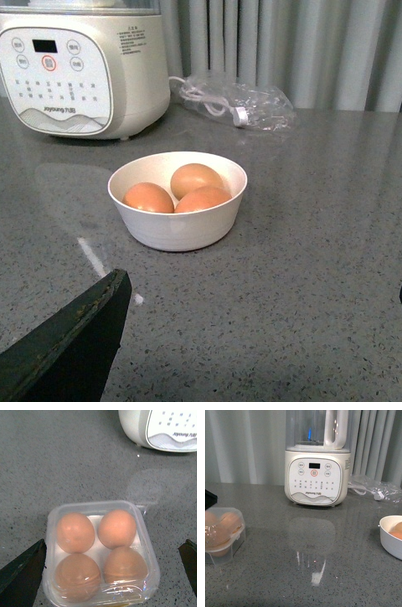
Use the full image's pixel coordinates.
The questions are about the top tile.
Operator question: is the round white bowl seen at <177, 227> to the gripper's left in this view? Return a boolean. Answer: true
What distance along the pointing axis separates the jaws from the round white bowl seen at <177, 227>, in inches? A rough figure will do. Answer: about 5 in
